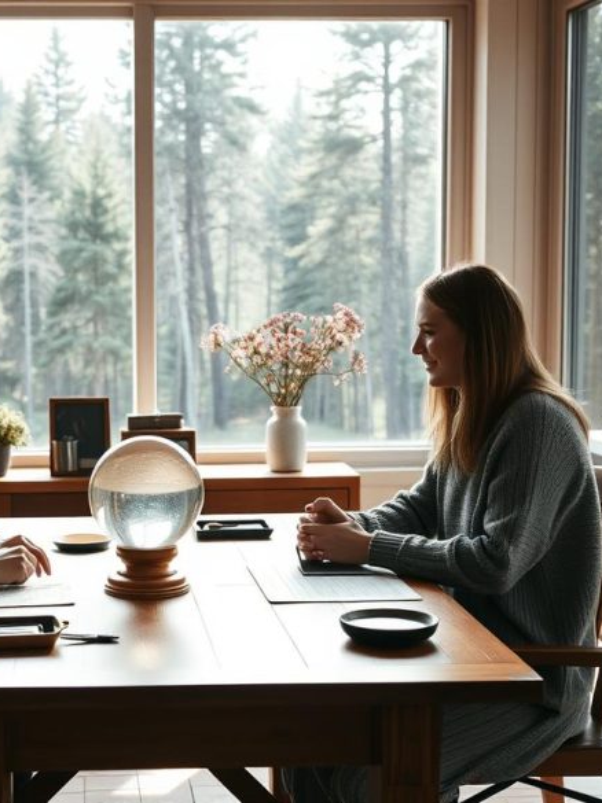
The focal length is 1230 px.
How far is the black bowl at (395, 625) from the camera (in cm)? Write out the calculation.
Edges: (340, 626), (438, 626)
Real size ≈ 14.2 cm
Apparent size = 438 - 340 = 98 px
Distance = focal length · real size / apparent size = 1230 · 14.2 / 98 = 178.2 cm
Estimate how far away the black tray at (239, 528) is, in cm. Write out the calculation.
Edges: (195, 531), (273, 529)
Real size ≈ 16.8 cm
Apparent size = √((273 - 195)² + (531 - 529)²) = 78 px
Distance = focal length · real size / apparent size = 1230 · 16.8 / 78 = 264.9 cm
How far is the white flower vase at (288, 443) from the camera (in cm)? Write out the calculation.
Edges: (286, 406), (286, 473)
Real size ≈ 22.7 cm
Apparent size = 473 - 406 = 67 px
Distance = focal length · real size / apparent size = 1230 · 22.7 / 67 = 416.7 cm
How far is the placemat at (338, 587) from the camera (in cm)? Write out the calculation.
Edges: (254, 580), (422, 597)
Real size ≈ 29.3 cm
Apparent size = √((422 - 254)² + (597 - 580)²) = 169 px
Distance = focal length · real size / apparent size = 1230 · 29.3 / 169 = 213.2 cm
